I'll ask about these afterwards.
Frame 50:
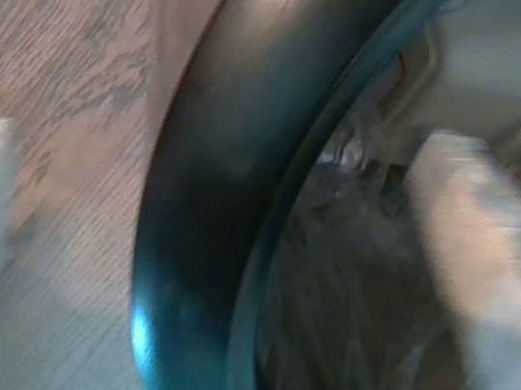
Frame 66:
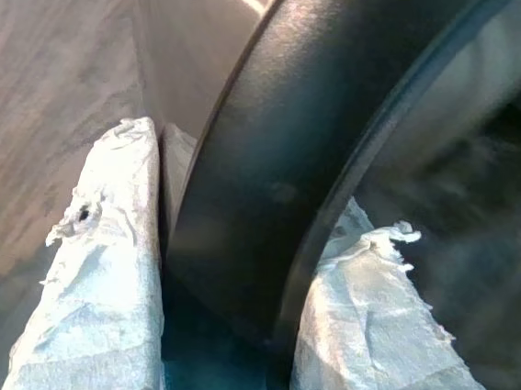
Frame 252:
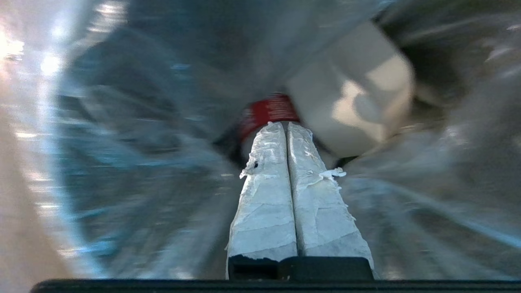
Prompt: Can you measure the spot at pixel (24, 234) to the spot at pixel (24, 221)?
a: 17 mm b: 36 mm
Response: b

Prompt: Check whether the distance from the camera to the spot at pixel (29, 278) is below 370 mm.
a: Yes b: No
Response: b

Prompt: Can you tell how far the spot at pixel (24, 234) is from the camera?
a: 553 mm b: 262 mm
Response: a

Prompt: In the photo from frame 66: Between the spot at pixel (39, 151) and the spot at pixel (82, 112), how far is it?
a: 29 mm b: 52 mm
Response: b

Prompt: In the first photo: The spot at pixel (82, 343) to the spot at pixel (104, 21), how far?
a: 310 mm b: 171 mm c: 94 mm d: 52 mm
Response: a

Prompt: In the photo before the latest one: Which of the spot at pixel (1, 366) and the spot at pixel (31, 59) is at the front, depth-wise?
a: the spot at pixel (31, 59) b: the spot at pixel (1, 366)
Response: a

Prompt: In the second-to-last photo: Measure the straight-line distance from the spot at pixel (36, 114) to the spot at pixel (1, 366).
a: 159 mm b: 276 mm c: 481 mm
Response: b

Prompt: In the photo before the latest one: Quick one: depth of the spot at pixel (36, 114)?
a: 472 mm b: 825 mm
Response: a

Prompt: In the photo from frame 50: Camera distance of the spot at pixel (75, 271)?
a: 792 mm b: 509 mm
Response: b

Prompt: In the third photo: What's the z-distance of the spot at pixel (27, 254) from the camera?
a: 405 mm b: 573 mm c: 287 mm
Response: b

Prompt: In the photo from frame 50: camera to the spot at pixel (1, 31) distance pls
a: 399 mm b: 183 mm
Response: a

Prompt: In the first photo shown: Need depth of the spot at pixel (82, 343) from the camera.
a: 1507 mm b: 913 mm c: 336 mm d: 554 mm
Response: d

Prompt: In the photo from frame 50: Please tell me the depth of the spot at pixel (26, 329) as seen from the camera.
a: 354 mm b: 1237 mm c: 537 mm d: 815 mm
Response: c

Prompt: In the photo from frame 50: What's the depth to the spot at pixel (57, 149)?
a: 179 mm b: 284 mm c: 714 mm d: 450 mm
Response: d

